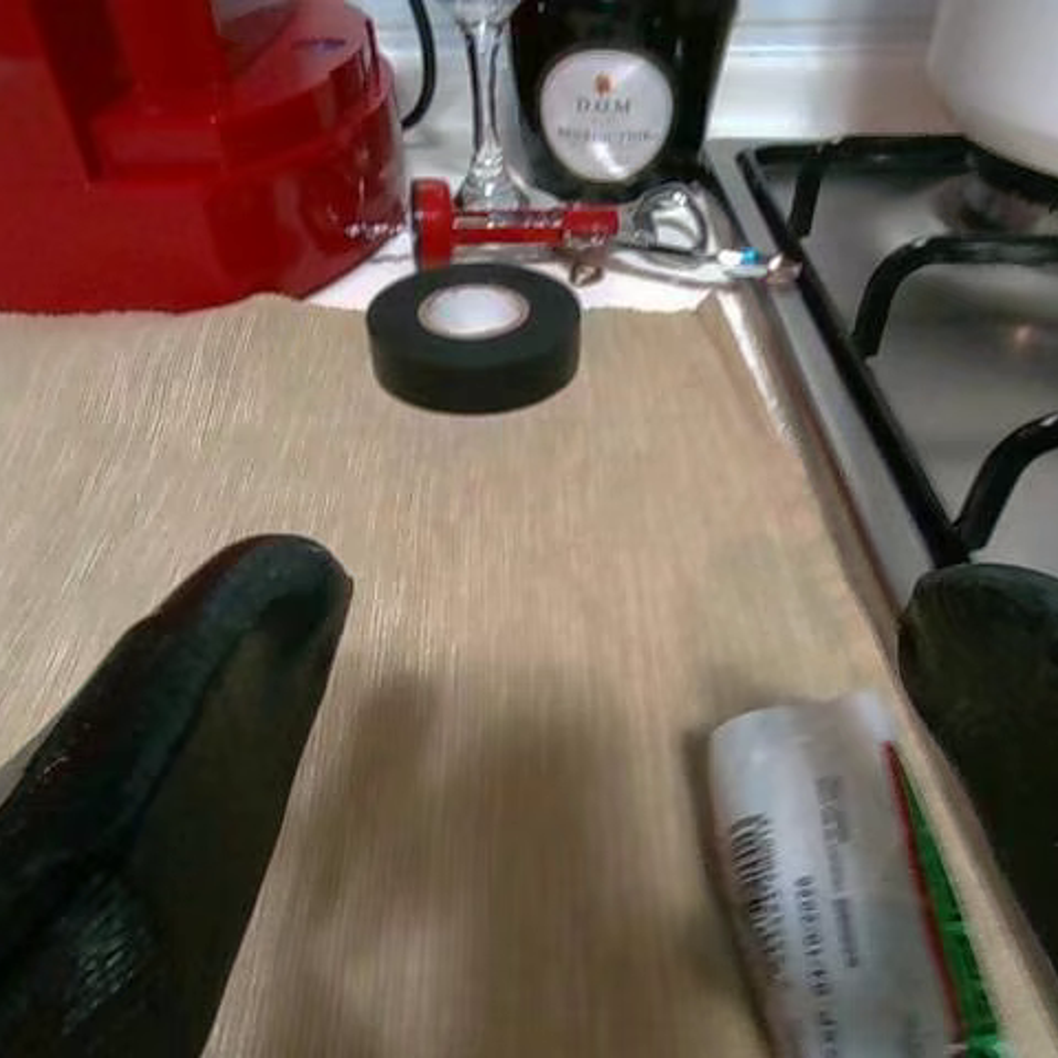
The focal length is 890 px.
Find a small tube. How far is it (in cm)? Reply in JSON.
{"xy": [832, 871], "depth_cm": 13.7}
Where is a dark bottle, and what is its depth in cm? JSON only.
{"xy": [611, 91], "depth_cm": 34.1}
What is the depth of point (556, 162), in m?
0.36
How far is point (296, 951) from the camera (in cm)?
14.7
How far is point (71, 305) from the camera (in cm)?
30.2
